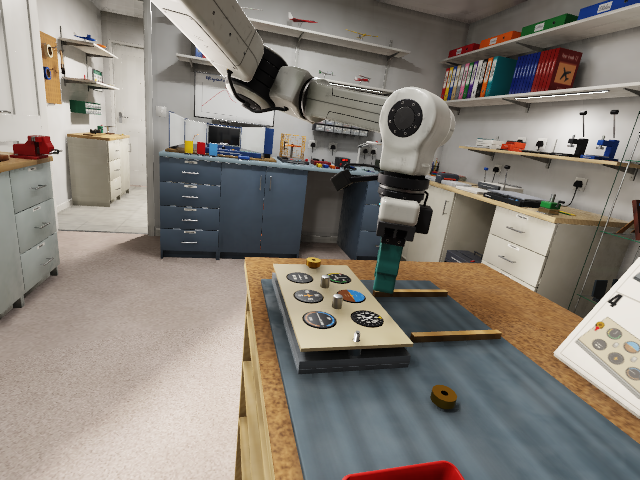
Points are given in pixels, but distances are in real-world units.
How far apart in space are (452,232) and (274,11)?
7.989ft

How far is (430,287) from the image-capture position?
2.607ft

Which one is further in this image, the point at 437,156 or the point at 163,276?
the point at 437,156

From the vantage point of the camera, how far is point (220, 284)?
100.66 inches

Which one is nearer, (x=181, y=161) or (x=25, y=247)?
(x=25, y=247)

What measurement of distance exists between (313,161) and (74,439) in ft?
8.103

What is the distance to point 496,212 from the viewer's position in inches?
89.52

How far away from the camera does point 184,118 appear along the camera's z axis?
286.8 cm

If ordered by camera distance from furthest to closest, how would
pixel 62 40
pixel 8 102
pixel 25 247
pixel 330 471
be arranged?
pixel 62 40 → pixel 8 102 → pixel 25 247 → pixel 330 471

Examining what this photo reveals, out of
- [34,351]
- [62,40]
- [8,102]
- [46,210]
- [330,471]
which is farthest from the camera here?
[62,40]

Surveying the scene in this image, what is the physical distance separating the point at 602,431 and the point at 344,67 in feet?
11.403

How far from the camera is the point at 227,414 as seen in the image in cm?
142.6

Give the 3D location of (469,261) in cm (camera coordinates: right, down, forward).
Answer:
(107.3, 15.4, 251.6)

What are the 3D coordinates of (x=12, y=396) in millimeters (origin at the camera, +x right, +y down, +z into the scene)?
(-1213, 617, 1383)

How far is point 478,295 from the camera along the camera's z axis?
80.7cm

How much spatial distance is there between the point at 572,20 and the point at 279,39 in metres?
2.203

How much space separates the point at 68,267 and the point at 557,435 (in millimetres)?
2970

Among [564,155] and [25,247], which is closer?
[25,247]

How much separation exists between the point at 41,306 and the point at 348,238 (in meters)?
2.445

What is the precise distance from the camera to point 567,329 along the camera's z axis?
695mm

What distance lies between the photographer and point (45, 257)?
7.135 feet

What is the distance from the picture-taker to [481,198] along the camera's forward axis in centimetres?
238.7

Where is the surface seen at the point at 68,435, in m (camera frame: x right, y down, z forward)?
(-0.897, 0.697, 1.250)
